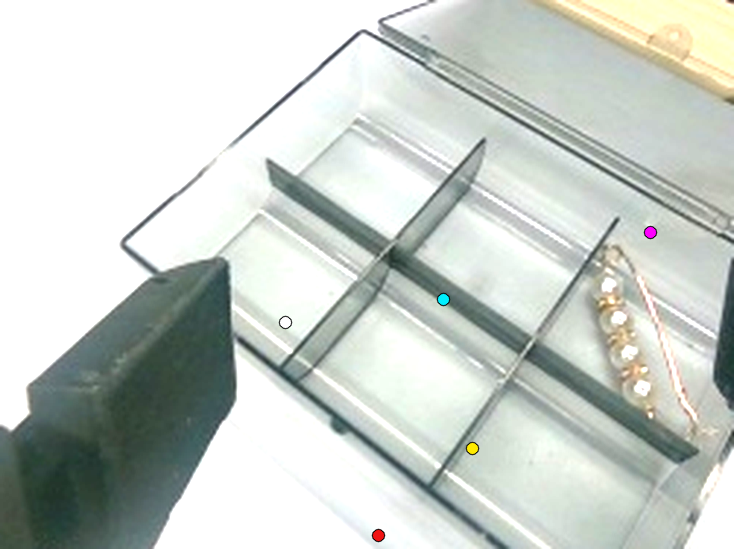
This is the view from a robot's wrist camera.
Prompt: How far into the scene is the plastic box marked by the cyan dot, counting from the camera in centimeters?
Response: 23.6

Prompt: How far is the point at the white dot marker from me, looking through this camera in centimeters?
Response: 23.7

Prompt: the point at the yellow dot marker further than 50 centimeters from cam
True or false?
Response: False

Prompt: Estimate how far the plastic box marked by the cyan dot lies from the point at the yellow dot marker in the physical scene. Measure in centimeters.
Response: 5.5

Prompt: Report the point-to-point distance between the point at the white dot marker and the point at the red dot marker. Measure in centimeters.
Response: 8.1

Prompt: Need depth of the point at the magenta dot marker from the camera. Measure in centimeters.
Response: 22.3

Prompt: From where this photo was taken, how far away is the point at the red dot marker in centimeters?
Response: 20.4

